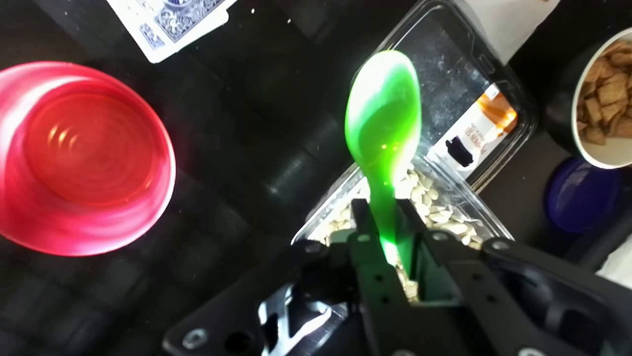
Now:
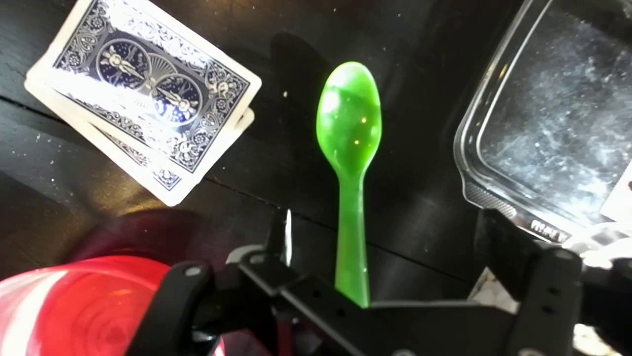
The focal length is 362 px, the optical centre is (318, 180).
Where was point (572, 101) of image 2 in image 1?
[427, 78]
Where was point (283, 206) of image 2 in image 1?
[231, 87]
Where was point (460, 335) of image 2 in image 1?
on the gripper
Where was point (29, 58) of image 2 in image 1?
out of view
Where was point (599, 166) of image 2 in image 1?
[432, 125]
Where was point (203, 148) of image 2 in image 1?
[186, 28]
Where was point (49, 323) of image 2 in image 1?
[35, 119]
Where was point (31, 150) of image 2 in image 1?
out of view
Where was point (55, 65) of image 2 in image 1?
out of view
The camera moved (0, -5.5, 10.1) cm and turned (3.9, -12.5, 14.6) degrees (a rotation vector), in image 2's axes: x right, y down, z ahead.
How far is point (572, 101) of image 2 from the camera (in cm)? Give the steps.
In image 1: (427, 78)
Lens distortion: small
Without the rotation = (427, 78) rotated by (-3.9, 12.5, -14.6) degrees = (487, 60)
Parallax in x = 487 - 572 = -85 px
Pixels from centre = 487 - 318 = 169 px
Depth = (focal length * move right - pixels from centre * move ahead) / parallax = (362 * 0 - 169 * 10.1) / (-85) = (0 - 1706.9) / (-85) = -1706.9 / (-85) = 20.1 cm
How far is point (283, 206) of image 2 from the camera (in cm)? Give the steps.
In image 1: (231, 87)
Lens distortion: small
Without the rotation = (231, 87) rotated by (-3.9, 12.5, -14.6) degrees = (295, 129)
Parallax in y = 129 - 206 = -77 px
Pixels from centre = 129 - 180 = -51 px
Depth = (focal length * move down - pixels from centre * move ahead) / parallax = (362 * (-5.5) - (-51) * 10.1) / (-77) = (-1991 - (-515.1)) / (-77) = -1475.9 / (-77) = 19.2 cm
